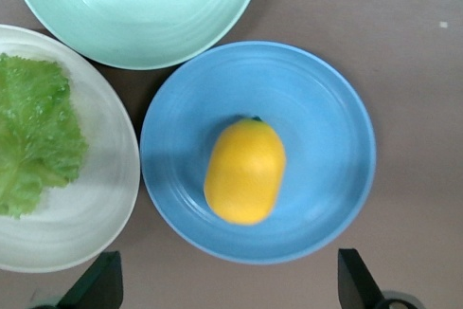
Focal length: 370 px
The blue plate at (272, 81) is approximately 20 cm in width.
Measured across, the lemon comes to 6 cm.
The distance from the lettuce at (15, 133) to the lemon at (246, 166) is 19 cm.
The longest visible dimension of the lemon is 8 cm.
